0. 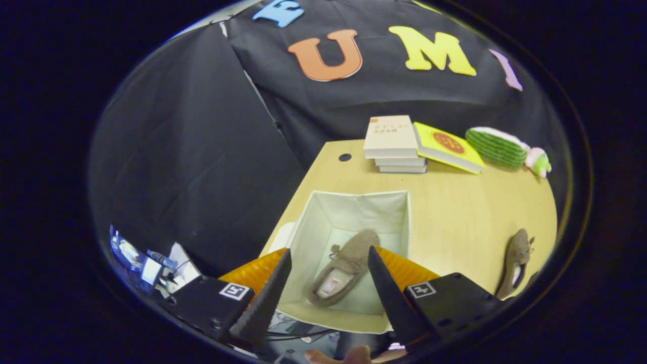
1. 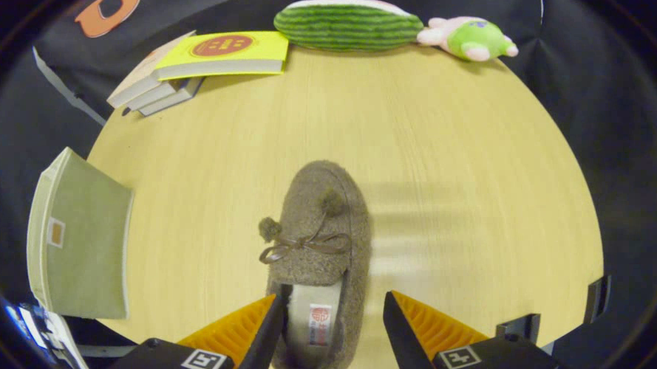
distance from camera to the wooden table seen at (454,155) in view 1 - 0.289 metres
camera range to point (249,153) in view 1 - 0.344 metres
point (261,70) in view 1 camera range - 0.413 metres
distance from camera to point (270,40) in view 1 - 0.456 metres
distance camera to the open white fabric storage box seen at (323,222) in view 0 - 0.379 metres
